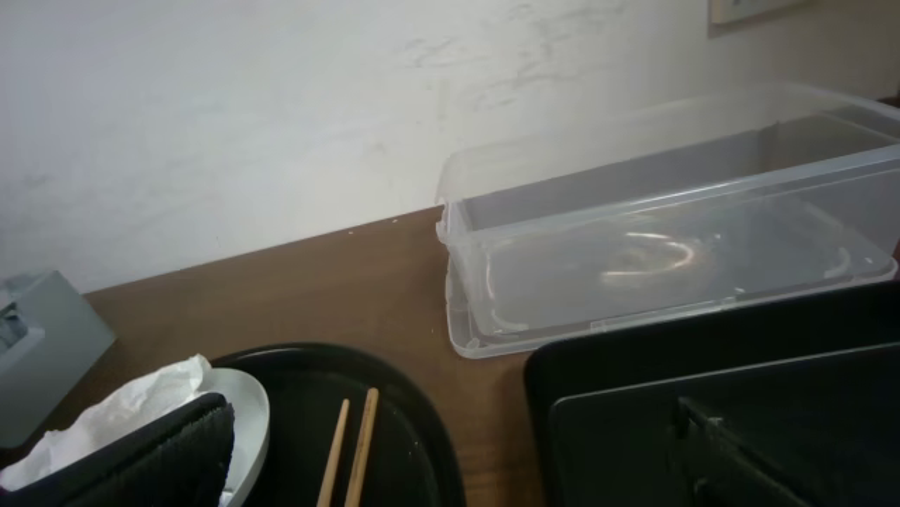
Prompt: Side of the round black tray located at 311,373 with respect to the end effector: left or right?
Response: Left

Prompt: Tell me the along-axis distance from the gripper's tips to the round black tray located at 311,373. Measure in inches. Round it.
Response: 9 in

